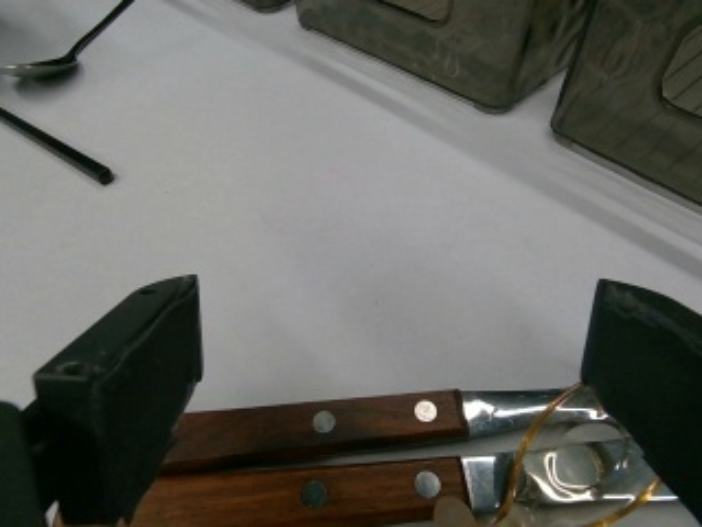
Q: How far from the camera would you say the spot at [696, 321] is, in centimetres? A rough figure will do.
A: 7 centimetres
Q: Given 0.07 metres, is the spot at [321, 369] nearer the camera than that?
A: no
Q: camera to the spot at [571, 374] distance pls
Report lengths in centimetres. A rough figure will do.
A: 14 centimetres
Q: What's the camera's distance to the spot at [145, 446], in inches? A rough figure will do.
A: 3 inches
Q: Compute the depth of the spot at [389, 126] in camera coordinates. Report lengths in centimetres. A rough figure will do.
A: 22 centimetres
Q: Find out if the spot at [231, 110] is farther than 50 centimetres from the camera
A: no
